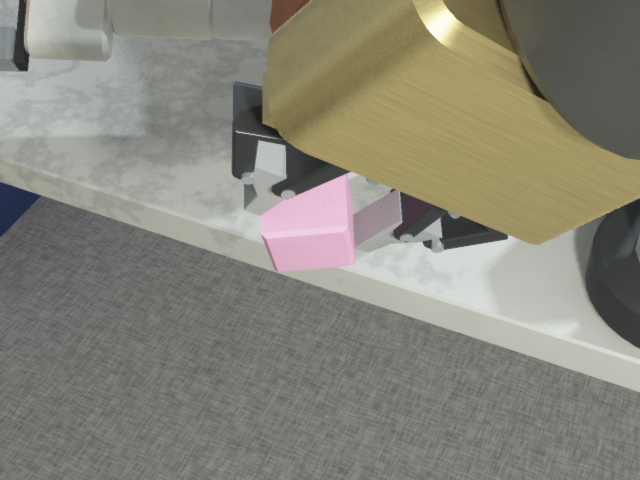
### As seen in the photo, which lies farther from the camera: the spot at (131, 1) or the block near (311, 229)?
The spot at (131, 1).

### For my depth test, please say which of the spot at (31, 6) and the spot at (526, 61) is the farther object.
The spot at (31, 6).

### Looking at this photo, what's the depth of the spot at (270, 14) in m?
Roughly 0.660 meters.

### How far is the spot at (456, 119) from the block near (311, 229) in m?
Roughly 0.081 meters.

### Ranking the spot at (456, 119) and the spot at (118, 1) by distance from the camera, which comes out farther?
The spot at (118, 1).

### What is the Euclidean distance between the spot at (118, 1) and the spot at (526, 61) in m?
Roughly 0.476 meters.

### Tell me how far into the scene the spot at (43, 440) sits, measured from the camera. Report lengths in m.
Roughly 1.650 meters.

